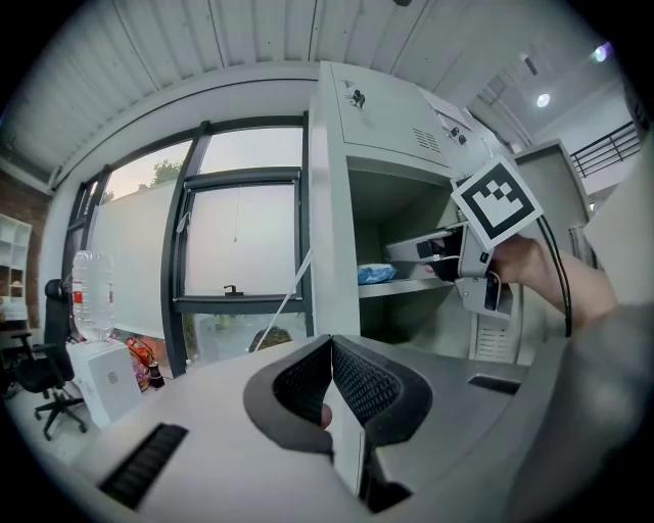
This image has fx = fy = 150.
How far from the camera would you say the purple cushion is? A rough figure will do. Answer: No purple cushion in view, so I can't say.
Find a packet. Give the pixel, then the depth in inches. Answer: [375, 275], 10 in
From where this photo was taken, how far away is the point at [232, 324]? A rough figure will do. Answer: 33 in
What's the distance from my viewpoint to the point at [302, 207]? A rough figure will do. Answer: 36 in
